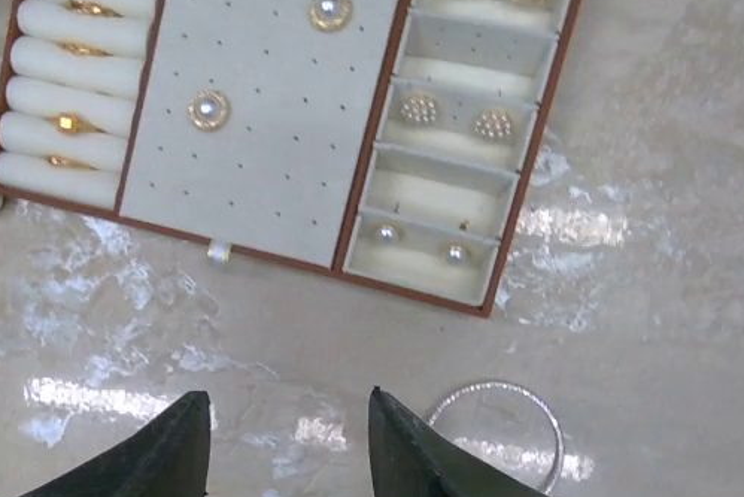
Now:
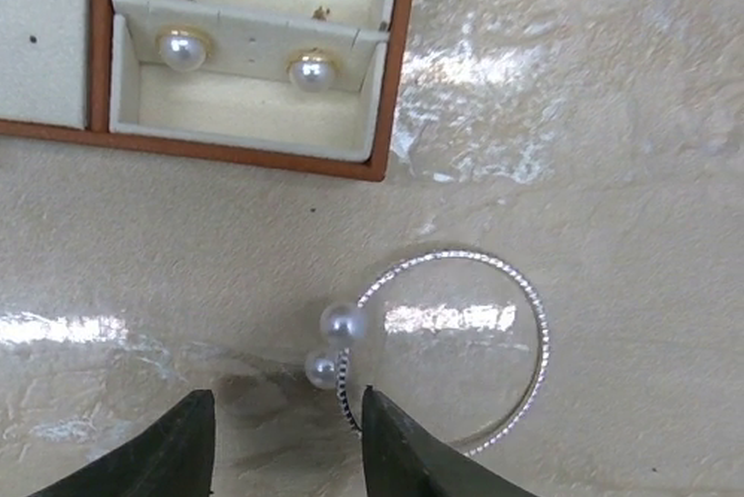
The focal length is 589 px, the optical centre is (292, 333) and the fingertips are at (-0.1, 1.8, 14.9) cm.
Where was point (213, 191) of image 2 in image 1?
[385, 310]
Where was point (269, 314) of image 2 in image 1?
[403, 389]
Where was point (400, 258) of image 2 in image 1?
[491, 366]
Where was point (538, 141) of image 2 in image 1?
[587, 307]
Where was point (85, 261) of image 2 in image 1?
[301, 338]
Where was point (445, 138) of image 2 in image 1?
[528, 298]
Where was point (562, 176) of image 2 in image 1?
[601, 331]
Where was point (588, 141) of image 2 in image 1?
[619, 312]
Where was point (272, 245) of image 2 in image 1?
[412, 346]
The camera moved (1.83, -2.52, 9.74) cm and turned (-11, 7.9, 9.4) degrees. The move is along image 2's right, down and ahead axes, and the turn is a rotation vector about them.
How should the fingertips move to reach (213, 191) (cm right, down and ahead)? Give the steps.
Match in image 1: (385, 310)
Lens distortion: small
With the camera's turn undone = (385, 310) rotated by (11, -7.9, -9.4) degrees = (290, 187)
Parallax in x = 290 − 213 = 77 px
Pixels from centre = 290 − 292 = -2 px
Depth = (focal length × move right − pixels from centre × move ahead) / parallax = (589 × 1.83 − (-2) × 9.74) / 77 = (1077.87 − (-19.48)) / 77 = 1097.35 / 77 = 14.3 cm
Right of the camera = (x − centre x) × depth / focal length = (213 − 292) × 14.3 / 589 = -1.9 cm
Down from the camera = (y − centre y) × depth / focal length = (191 − 333) × 14.3 / 589 = -3.4 cm
Offset = (right, down, depth) − fingertips = (-1.9, -3.4, 14.3) − (-0.1, 1.8, 14.9) = (-1.8, -5.2, -0.6) cm
Would the fingertips close on that exact spot? no
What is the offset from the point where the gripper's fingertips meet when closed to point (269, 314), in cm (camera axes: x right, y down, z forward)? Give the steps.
Match in image 1: (403, 389)
Lens distortion: small
With the camera's turn undone = (403, 389) rotated by (11, -7.9, -9.4) degrees = (319, 264)
Parallax in x = 319 − 269 = 50 px
Pixels from centre = 319 − 292 = 27 px
Depth = (focal length × move right − pixels from centre × move ahead) / parallax = (589 × 1.83 − 27 × 9.74) / 50 = (1077.87 − 262.98) / 50 = 814.89 / 50 = 16.3 cm
Right of the camera = (x − centre x) × depth / focal length = (269 − 292) × 16.3 / 589 = -0.6 cm
Down from the camera = (y − centre y) × depth / focal length = (314 − 333) × 16.3 / 589 = -0.5 cm
Offset = (right, down, depth) − fingertips = (-0.6, -0.5, 16.3) − (-0.1, 1.8, 14.9) = (-0.5, -2.3, 1.4) cm
Would the fingertips close on that exact spot? no
